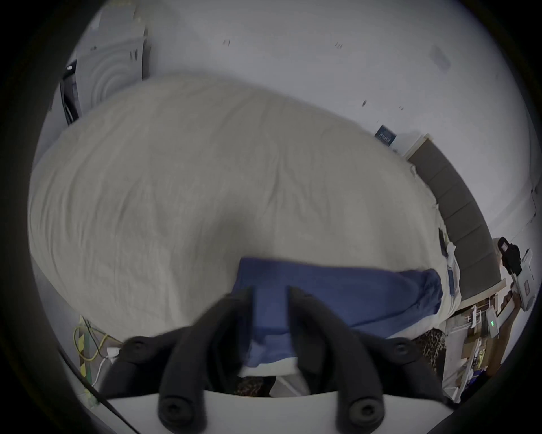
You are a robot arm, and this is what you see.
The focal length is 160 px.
Operator: Give me the range from the camera to the surface at (x=282, y=79). Roughly is fine. Spell it out.
Robot: seventy-seven centimetres
Operator: Report the depth value at the surface at (x=185, y=136). Roughly is fine. Spell it out.
Robot: thirty-two centimetres
Operator: Need depth of the surface at (x=303, y=127) from the camera. Roughly is fine. Spell it out.
Robot: fifty-two centimetres
Operator: If you measured from the camera, would the surface at (x=176, y=301) or the surface at (x=340, y=194) be closer?
Robot: the surface at (x=176, y=301)
Operator: Measure how far the surface at (x=185, y=136) and the surface at (x=165, y=180) are from each other. Roughly is fine. Spell it out.
Robot: fourteen centimetres
